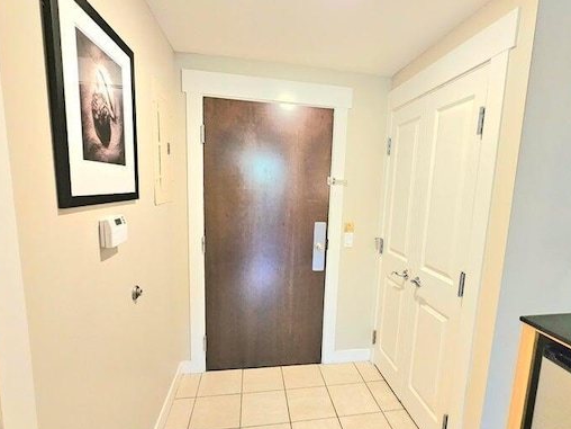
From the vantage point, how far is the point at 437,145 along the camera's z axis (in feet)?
5.63

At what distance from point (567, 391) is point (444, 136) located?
4.04ft

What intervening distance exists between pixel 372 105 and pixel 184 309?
2.00 meters

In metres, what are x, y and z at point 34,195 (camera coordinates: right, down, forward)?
(-0.60, -0.04, 0.83)

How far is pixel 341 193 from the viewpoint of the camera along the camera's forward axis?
2.36m

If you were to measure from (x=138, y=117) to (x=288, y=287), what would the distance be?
1.49m

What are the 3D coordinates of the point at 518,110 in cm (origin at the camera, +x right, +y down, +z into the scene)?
(90, -40, 118)

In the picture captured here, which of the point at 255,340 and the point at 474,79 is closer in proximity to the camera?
the point at 474,79

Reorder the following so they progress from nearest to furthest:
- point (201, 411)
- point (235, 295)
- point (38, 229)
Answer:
point (38, 229) < point (201, 411) < point (235, 295)

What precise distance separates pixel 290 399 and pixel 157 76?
83.4 inches

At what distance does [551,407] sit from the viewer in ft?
3.82

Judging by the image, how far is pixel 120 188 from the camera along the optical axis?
1286mm

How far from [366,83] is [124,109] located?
1.67m

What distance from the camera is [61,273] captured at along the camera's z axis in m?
0.94

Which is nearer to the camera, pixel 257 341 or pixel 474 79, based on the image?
pixel 474 79

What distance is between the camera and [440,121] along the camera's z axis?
1.71 m

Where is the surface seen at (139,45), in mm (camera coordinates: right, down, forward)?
(-648, -757, 1538)

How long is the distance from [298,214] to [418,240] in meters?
0.86

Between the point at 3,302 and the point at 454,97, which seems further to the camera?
the point at 454,97

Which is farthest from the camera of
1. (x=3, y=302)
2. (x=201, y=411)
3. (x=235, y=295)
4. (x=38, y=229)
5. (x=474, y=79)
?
(x=235, y=295)

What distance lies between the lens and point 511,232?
121cm

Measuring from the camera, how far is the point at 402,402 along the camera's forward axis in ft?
6.62

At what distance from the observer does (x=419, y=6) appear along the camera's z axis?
143 cm
